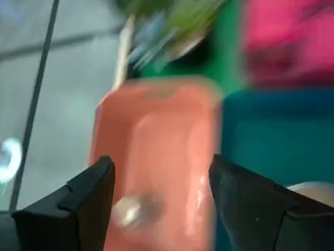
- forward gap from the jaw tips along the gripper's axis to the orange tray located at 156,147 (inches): 7.3
